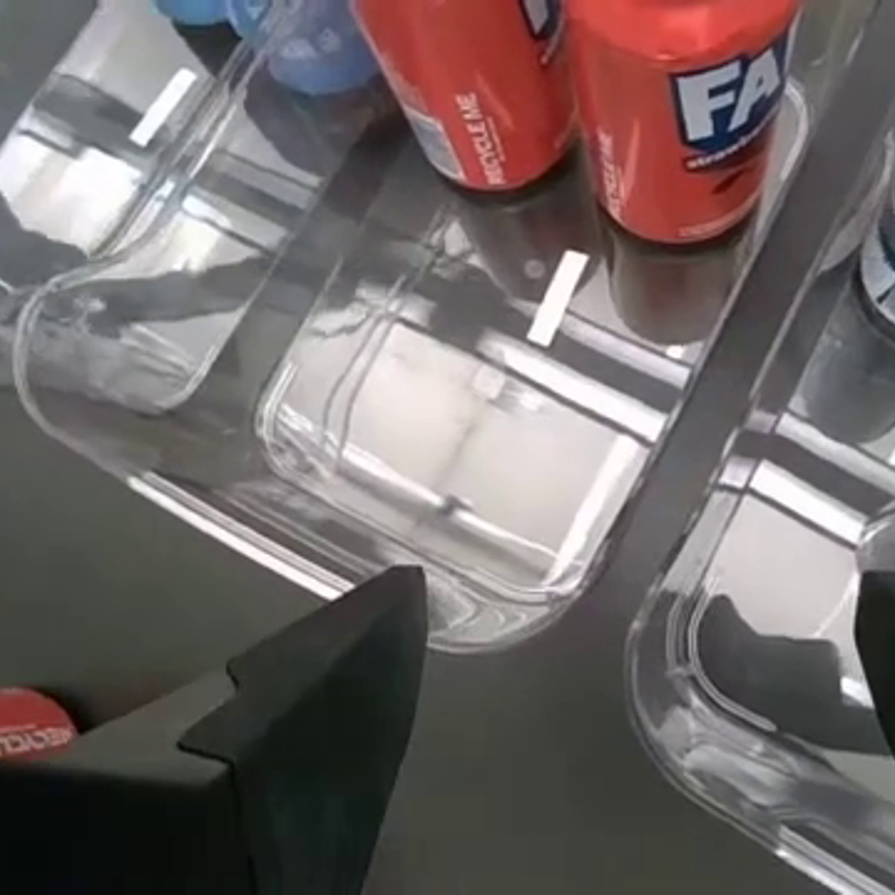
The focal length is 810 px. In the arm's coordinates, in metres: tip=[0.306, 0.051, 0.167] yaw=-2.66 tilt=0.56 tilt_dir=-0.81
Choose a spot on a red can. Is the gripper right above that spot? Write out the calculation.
Red can: pixel (677, 60)
Spot straight below the gripper: (682, 596)
Error right in the picture ≈ 0.006 m
Error up in the picture ≈ 0.132 m
Picture right, in the arm's axes = (cos(yaw), sin(yaw)) = (cos(-2.66), sin(-2.66)) = (-0.886, -0.463)
Picture up, in the arm's axes = (-sin(yaw), cos(yaw)) = (0.463, -0.886)
Move = error right × picture right + error up × picture up = 0.006 × (-0.886, -0.463) + 0.132 × (0.463, -0.886) = (0.056, -0.120) m
New position = tip + move = (0.306, 0.051) + (0.056, -0.120) = (0.362, -0.069) m
Distance to move = √(0.056² + (-0.120)²) = 0.132 m
Lined up (within 0.02 m)? 0.132 ≥ 0.02, so no
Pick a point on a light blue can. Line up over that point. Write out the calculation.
Light blue can: pixel (324, 63)
Spot straight below the gripper: (682, 596)
Error right in the picture ≈ -0.132 m
Error up in the picture ≈ 0.203 m
Picture right, in the arm's axes = (cos(yaw), sin(yaw)) = (cos(-2.66), sin(-2.66)) = (-0.886, -0.463)
Picture up, in the arm's axes = (-sin(yaw), cos(yaw)) = (0.463, -0.886)
Move = error right × picture right + error up × picture up = -0.132 × (-0.886, -0.463) + 0.203 × (0.463, -0.886) = (0.211, -0.119) m
New position = tip + move = (0.306, 0.051) + (0.211, -0.119) = (0.517, -0.068) m
Distance to move = √(0.211² + (-0.119)²) = 0.242 m
Lined up before moving (within 0.02 m)? 0.242 ≥ 0.02, so no
